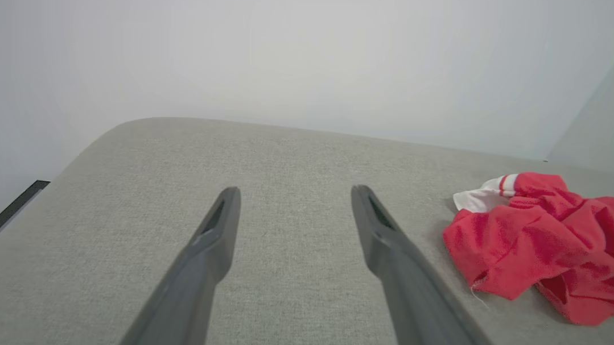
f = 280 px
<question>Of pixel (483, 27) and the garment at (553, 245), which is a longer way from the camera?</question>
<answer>Pixel (483, 27).</answer>
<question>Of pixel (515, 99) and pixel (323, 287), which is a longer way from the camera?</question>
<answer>Pixel (515, 99).</answer>
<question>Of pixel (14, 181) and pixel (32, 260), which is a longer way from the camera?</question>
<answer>Pixel (14, 181).</answer>
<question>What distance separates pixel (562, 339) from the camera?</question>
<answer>0.240 m.</answer>
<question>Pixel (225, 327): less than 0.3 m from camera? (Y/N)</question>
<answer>Y.</answer>
